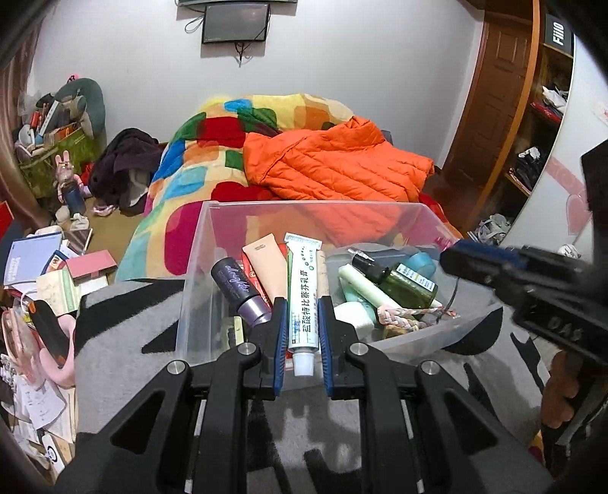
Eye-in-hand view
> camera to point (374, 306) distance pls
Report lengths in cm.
20.9 centimeters
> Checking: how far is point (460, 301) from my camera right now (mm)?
242 millimeters
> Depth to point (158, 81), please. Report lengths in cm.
101.9 centimeters
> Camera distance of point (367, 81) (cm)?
140.2 centimeters
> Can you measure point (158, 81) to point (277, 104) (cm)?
107.2 centimeters
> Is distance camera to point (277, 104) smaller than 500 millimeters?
nope
